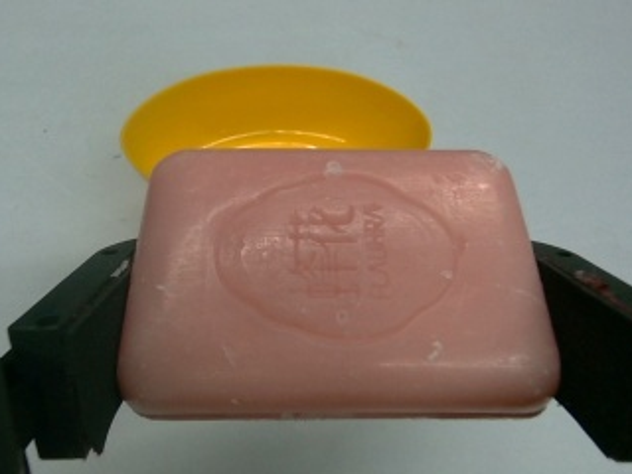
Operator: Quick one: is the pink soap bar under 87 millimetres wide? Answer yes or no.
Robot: yes
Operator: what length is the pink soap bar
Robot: about 72 millimetres
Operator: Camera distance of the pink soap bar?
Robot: about 72 millimetres
